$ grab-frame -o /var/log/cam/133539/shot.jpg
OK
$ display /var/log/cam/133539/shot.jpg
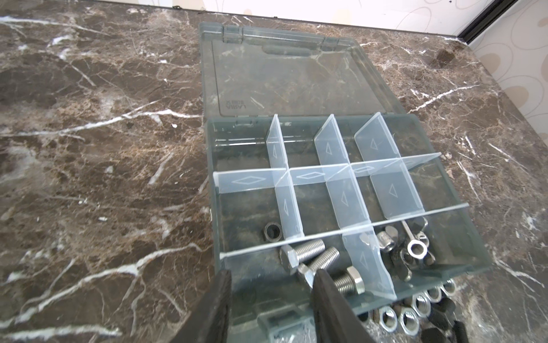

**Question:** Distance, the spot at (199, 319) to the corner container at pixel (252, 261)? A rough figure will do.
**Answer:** 15 cm.

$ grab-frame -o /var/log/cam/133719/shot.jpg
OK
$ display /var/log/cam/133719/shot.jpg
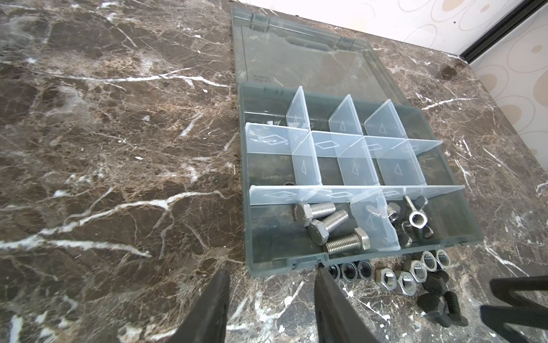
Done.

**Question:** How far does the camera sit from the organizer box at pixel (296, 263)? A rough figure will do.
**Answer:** 17 cm.

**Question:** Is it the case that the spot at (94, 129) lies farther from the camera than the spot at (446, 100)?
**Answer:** No.

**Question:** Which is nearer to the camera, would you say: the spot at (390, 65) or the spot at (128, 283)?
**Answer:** The spot at (128, 283).

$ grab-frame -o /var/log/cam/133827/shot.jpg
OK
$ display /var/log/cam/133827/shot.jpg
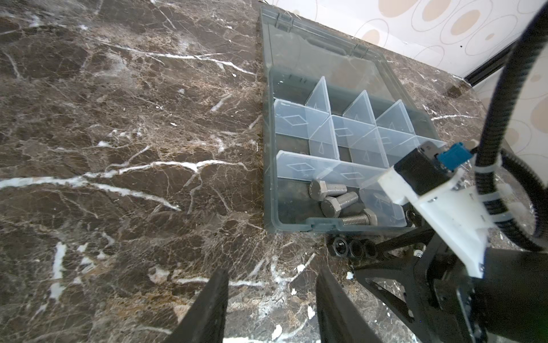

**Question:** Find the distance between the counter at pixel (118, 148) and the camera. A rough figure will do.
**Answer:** 20 cm.

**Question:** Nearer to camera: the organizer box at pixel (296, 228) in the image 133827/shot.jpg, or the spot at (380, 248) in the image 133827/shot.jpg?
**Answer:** The organizer box at pixel (296, 228) in the image 133827/shot.jpg.

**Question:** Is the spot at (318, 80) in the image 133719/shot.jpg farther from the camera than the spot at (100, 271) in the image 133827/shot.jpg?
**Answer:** Yes.

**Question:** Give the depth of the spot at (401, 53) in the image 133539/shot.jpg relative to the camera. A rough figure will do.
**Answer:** 44 cm.

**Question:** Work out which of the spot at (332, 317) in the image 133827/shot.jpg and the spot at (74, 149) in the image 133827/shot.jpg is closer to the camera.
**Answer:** The spot at (332, 317) in the image 133827/shot.jpg.

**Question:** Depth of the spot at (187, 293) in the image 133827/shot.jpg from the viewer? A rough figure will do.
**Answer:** 17 cm.

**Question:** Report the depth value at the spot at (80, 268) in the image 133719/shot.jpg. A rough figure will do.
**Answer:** 16 cm.

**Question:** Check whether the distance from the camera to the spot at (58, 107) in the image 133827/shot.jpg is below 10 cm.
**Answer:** No.

